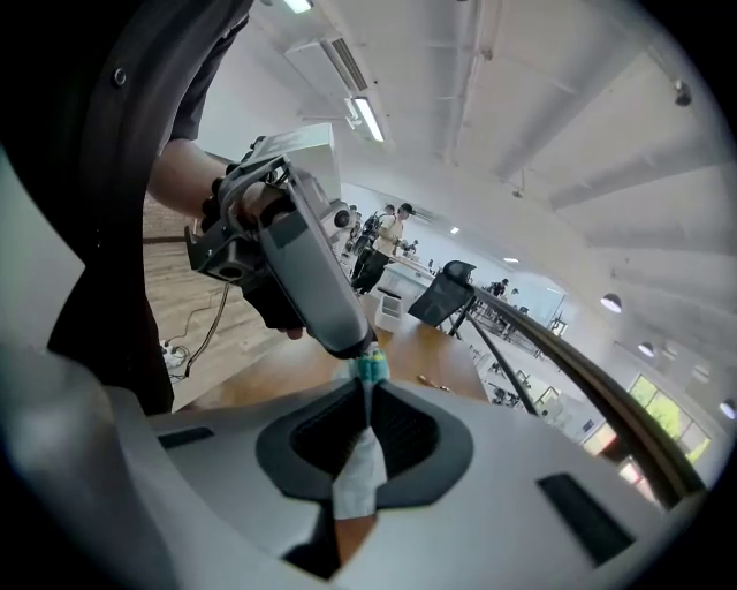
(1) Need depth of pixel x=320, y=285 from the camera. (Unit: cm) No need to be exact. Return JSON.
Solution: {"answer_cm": 10}
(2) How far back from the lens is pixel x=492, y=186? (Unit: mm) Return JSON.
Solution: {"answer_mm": 3060}
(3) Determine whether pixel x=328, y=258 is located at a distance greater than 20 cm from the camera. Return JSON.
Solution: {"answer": false}
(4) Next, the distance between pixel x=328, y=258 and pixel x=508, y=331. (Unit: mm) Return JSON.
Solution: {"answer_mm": 5435}
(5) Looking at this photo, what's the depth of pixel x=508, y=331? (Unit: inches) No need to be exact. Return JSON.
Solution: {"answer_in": 151}
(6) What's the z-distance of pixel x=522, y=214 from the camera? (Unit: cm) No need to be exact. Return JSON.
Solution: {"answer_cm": 298}
